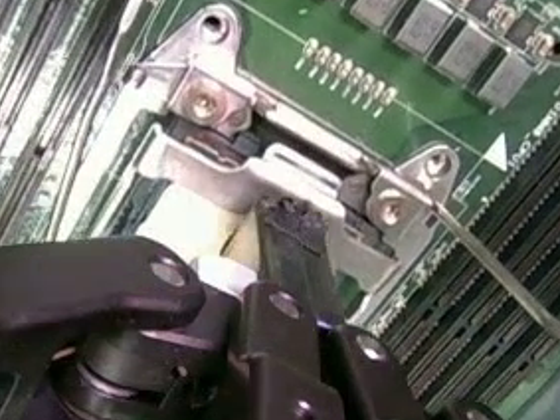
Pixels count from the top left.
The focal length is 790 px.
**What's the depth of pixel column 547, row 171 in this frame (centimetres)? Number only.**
17.3

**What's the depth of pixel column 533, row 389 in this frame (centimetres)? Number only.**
20.2

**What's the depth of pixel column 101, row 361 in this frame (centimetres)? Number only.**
10.6

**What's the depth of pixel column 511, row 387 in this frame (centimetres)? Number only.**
20.0

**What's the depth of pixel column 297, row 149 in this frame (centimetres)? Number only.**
16.5

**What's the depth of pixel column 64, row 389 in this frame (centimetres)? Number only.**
10.6

